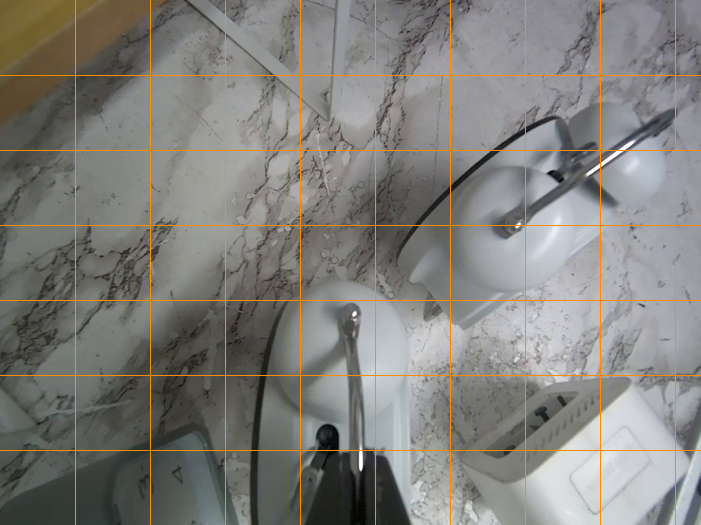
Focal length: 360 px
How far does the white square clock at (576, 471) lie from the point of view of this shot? 157 millimeters
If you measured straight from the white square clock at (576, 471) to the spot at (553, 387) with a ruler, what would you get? 87 millimeters
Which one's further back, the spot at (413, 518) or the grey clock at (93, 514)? The spot at (413, 518)
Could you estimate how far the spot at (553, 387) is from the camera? 237 millimeters
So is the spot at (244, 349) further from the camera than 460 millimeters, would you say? Nope
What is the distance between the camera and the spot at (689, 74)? 336 millimeters
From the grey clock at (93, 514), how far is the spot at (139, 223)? 171 millimeters
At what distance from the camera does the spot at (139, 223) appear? 244 millimeters
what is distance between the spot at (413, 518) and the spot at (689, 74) 435 millimeters
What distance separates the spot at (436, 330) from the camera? 252 millimeters
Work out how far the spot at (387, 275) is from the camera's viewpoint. 257 millimeters
